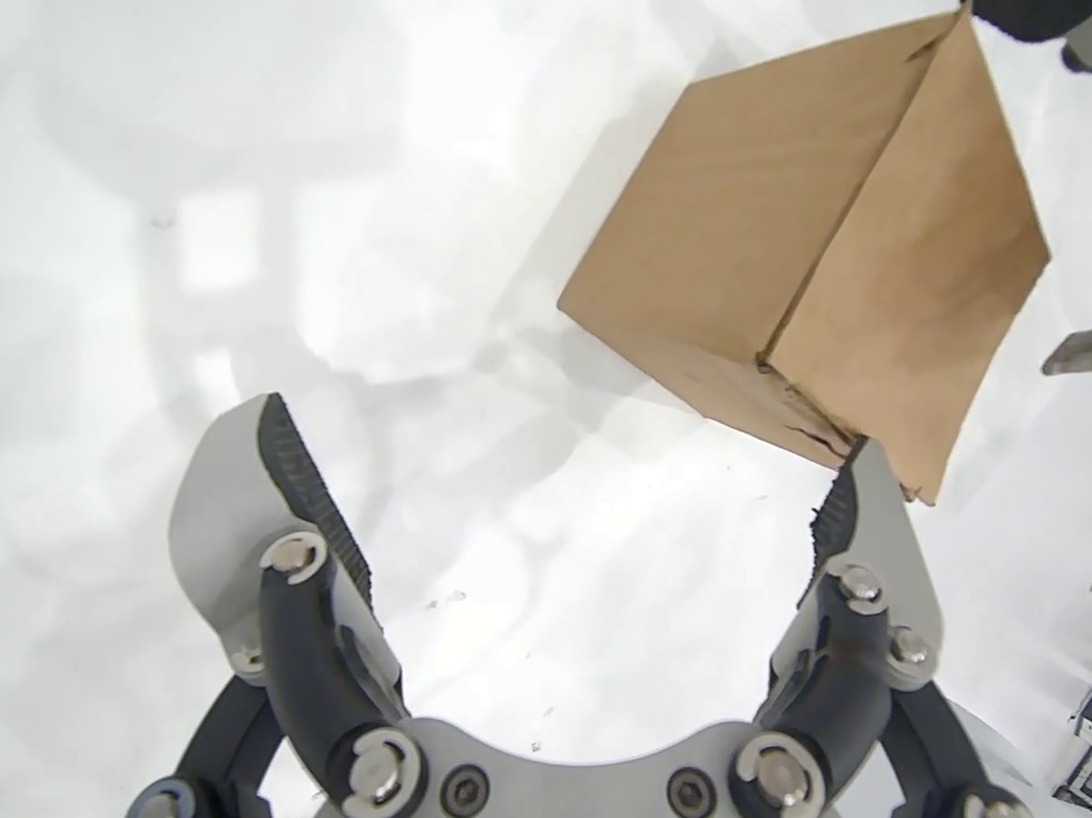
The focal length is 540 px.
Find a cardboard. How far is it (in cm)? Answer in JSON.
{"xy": [820, 255], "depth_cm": 9.5}
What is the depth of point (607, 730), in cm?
24.1
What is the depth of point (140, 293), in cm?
11.2
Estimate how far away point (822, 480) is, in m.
0.257
